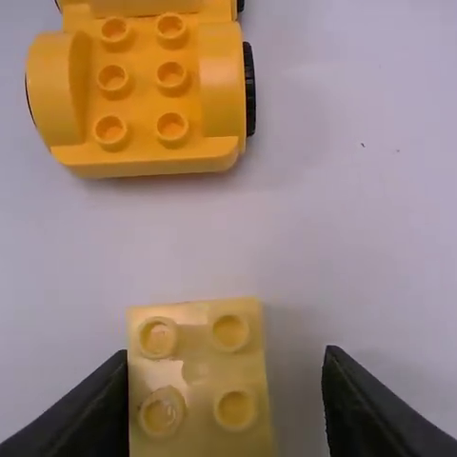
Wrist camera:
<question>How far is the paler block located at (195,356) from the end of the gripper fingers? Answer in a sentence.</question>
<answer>It measures 15 mm.</answer>
